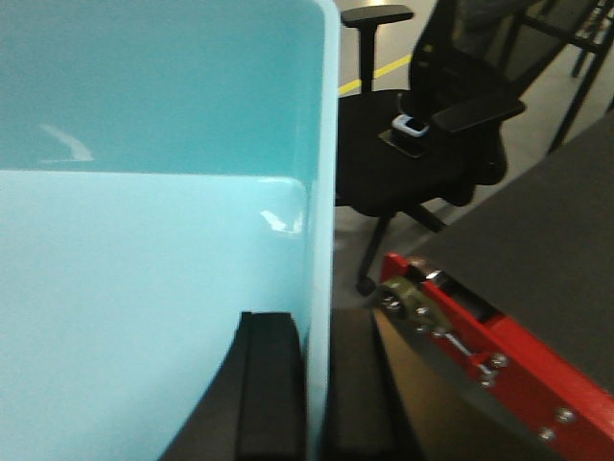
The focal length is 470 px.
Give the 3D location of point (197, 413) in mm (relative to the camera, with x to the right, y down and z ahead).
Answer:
(-18, 32, 78)

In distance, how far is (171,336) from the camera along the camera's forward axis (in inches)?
7.85

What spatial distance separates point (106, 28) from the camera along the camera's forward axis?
0.210 m

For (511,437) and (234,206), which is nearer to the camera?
(511,437)

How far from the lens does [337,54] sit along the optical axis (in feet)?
0.543

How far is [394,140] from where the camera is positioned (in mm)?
1444

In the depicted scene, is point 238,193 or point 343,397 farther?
point 238,193

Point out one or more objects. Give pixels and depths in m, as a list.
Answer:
- blue bin (145, 241): 0.225 m
- conveyor start (537, 250): 0.601 m

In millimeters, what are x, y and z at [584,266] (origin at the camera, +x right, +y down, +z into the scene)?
(337, 63, 581)

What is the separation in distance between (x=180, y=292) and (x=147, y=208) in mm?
50

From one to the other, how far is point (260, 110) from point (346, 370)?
163mm

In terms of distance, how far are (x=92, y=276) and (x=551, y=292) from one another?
1.679 ft

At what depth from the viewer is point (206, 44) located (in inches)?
8.44

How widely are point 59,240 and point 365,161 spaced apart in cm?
120.8

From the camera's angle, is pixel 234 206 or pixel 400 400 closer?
pixel 400 400

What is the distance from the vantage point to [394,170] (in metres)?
1.353

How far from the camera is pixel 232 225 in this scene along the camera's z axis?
23.4 cm

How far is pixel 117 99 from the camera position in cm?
23.0
